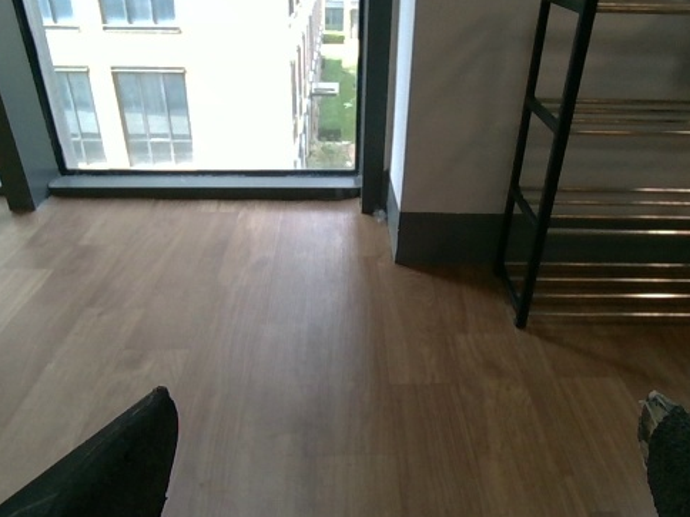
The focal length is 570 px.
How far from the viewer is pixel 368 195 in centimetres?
139.9

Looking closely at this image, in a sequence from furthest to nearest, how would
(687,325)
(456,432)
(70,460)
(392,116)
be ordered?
(392,116) → (687,325) → (456,432) → (70,460)

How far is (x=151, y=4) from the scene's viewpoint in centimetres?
140.0

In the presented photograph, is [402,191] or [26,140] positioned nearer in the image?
[402,191]

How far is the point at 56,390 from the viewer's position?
803 millimetres

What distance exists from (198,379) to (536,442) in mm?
473

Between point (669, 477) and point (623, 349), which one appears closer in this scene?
point (669, 477)

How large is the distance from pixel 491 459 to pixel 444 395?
120 mm

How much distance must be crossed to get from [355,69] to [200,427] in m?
1.050

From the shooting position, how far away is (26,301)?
1.021 metres

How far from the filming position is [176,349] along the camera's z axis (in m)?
0.884

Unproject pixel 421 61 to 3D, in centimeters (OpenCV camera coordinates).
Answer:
(12.9, -33.0, 96.9)

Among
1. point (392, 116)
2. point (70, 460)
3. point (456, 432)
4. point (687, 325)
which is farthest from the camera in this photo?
point (392, 116)

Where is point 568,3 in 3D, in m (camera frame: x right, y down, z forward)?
(0.283, -0.323, 0.729)

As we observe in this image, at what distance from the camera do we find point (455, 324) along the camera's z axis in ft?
3.071

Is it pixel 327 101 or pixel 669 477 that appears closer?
pixel 669 477

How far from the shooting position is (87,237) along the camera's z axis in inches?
49.28

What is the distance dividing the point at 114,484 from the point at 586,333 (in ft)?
3.077

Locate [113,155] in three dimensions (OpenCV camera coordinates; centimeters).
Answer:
(-64.1, -28.3, 159.0)

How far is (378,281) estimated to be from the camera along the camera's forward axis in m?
1.064

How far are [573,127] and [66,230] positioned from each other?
107.6 centimetres

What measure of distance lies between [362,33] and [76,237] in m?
0.804

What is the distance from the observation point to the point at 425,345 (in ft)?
2.905
